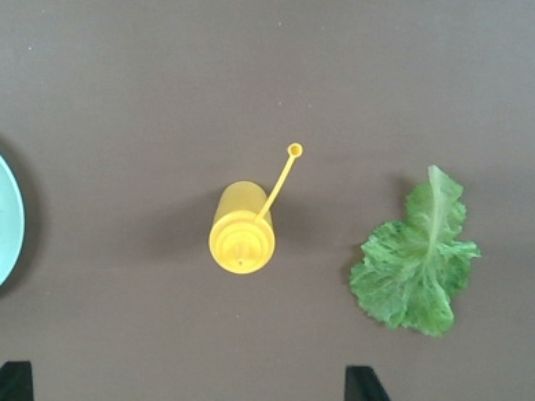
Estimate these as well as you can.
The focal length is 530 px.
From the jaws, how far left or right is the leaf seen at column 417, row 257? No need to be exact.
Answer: 20 cm to the right
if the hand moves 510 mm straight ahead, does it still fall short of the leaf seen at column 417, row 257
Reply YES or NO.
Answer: NO
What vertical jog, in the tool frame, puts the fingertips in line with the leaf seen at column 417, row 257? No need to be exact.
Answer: 5 cm down
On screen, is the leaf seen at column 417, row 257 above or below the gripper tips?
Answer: above
